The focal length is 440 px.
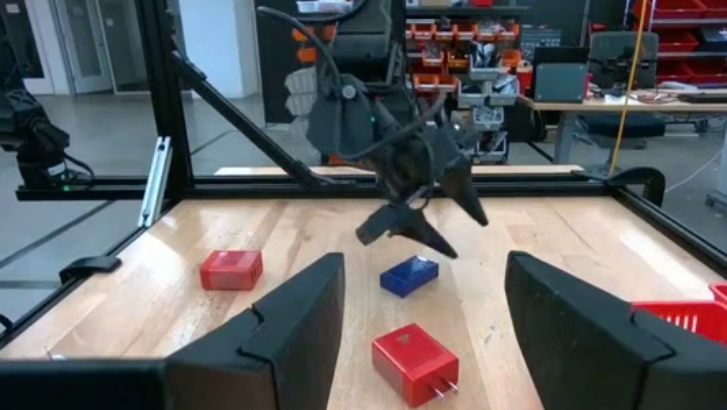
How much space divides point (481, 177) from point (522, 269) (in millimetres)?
704

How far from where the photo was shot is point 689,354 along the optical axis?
0.187ft

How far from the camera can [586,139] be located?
127.14 inches

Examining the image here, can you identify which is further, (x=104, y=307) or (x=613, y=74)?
(x=613, y=74)

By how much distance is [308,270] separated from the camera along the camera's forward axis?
9.5 cm

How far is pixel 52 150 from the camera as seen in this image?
28.86 inches

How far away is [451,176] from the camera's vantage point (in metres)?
0.486

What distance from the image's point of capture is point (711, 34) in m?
3.514

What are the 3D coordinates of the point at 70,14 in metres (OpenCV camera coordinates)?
(-3.137, -2.040, 4.762)

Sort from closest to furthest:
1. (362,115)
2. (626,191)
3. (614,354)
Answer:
(614,354), (362,115), (626,191)

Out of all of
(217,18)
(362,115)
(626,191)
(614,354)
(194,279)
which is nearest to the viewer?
(614,354)

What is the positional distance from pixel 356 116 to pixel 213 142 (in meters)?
3.645

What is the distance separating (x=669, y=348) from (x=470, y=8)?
233.8cm

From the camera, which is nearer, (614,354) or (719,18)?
(614,354)

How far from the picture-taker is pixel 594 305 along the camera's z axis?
73mm

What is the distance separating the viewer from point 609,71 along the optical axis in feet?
8.020

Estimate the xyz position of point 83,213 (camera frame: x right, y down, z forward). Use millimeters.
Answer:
(-1847, 53, 2978)

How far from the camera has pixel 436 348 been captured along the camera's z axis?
344 millimetres

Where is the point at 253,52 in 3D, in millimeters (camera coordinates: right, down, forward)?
(-1230, -1716, 4969)

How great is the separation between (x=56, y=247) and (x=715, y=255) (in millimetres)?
2881

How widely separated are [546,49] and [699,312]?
2054 millimetres

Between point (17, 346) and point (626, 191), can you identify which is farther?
point (626, 191)

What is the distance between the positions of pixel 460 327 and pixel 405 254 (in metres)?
0.155
